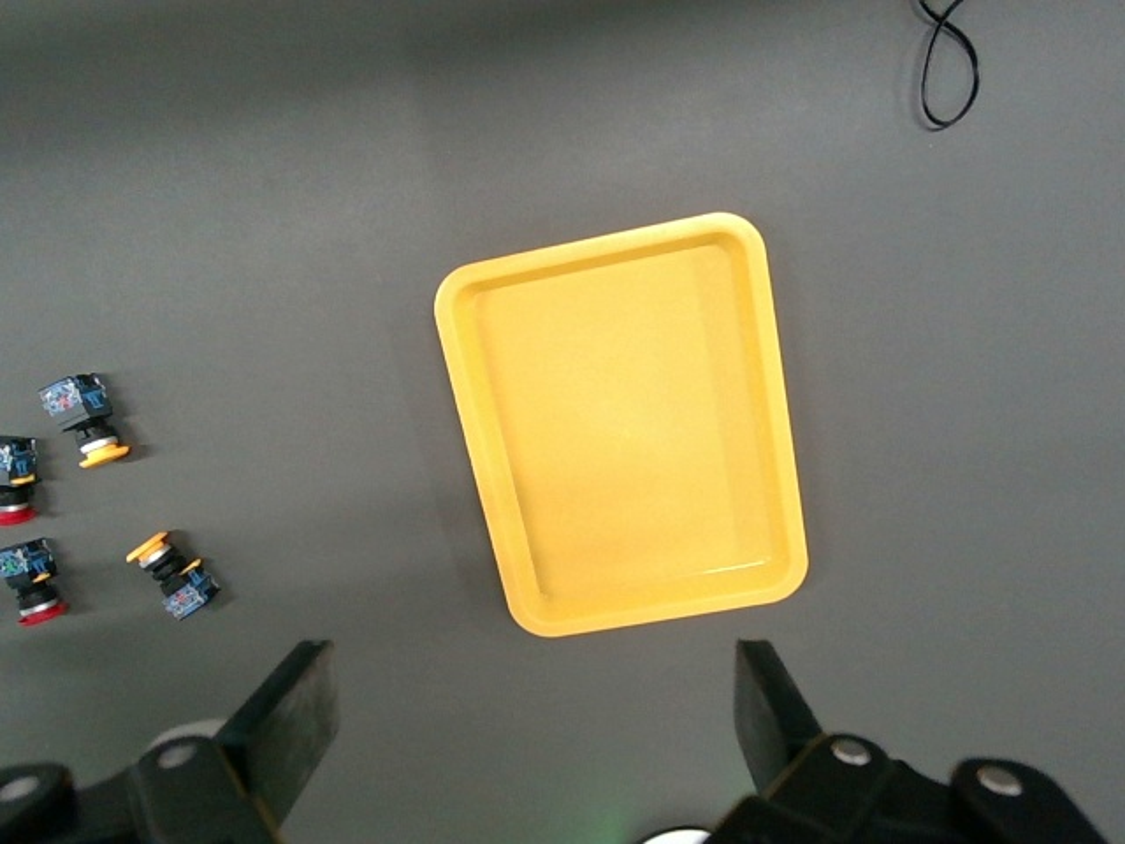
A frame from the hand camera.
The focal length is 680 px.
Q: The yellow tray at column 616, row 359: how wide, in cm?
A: 26.4 centimeters
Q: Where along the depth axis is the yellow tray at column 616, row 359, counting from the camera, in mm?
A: 579 millimeters
